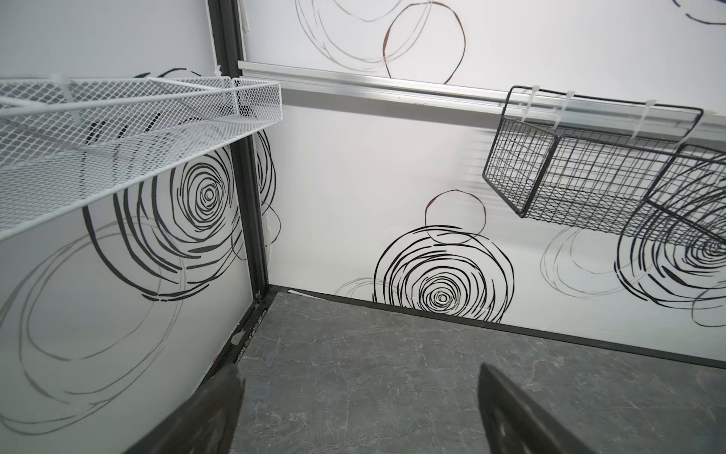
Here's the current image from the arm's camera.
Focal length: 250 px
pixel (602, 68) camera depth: 14 inches
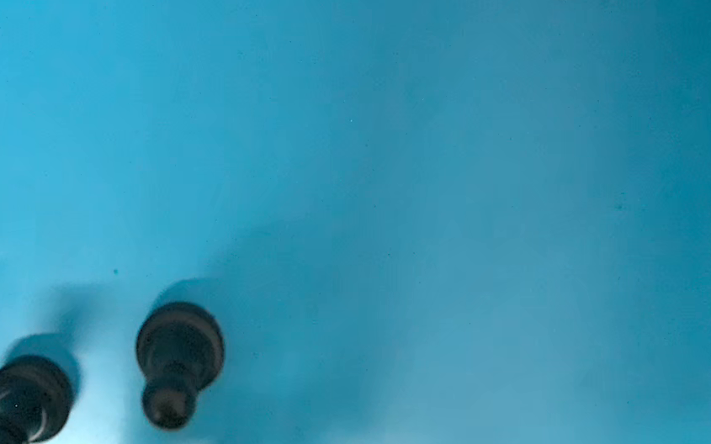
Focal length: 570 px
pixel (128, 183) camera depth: 4 inches
